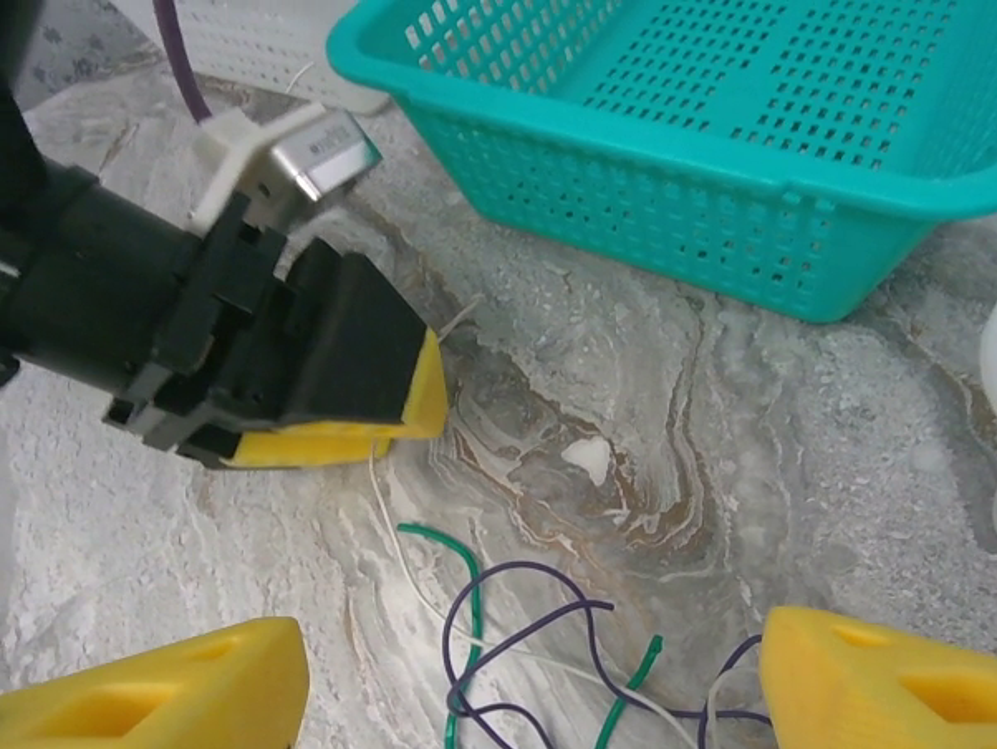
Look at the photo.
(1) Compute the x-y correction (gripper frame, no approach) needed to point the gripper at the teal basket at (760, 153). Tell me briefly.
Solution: I'd say 69 mm right and 56 mm up.
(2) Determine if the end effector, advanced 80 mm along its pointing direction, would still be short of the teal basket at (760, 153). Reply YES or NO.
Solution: YES
